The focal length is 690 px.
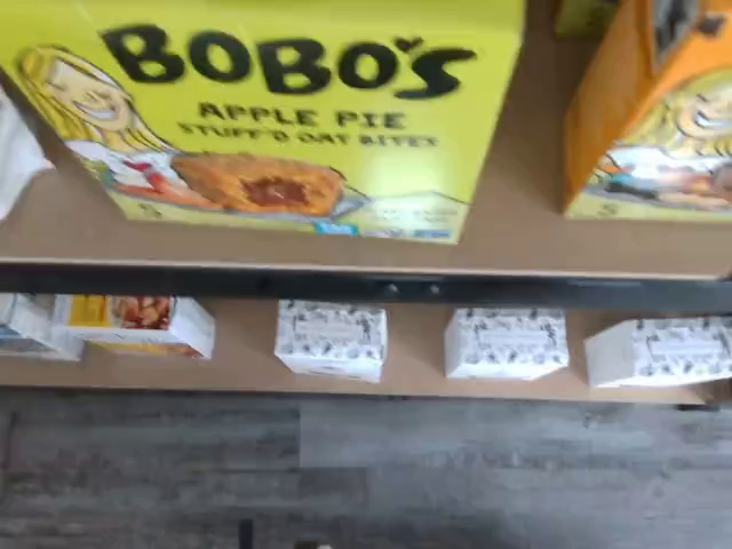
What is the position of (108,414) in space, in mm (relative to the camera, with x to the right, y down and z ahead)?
(-395, 188, 1024)

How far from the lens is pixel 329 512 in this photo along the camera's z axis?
3.235 feet

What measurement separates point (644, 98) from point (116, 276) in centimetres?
25.6

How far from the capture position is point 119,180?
0.933 feet

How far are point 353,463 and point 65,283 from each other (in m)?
0.70

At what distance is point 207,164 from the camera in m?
0.26

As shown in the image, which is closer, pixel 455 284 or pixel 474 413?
pixel 455 284

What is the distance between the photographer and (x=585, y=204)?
309 millimetres

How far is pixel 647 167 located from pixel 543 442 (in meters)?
0.80

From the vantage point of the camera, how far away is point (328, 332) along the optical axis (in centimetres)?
79.0

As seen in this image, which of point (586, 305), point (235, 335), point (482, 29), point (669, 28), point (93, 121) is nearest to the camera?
point (482, 29)

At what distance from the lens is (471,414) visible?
1019 millimetres

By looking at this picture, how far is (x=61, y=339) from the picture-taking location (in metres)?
0.90

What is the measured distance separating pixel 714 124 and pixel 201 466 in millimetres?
908

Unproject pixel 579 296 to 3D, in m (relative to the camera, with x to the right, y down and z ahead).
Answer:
(0.105, 0.005, 0.357)

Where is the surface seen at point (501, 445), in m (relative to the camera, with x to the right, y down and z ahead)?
(0.183, 0.231, 1.007)

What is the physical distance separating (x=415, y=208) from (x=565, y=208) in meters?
0.08

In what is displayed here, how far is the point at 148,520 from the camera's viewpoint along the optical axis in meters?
0.99

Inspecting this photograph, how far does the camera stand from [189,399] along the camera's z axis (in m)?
1.03

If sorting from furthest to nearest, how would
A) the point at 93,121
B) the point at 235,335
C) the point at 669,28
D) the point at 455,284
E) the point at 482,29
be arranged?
1. the point at 235,335
2. the point at 455,284
3. the point at 93,121
4. the point at 669,28
5. the point at 482,29

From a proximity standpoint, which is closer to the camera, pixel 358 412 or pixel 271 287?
pixel 271 287

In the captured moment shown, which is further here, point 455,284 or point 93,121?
point 455,284

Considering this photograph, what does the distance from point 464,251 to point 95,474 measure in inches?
33.92
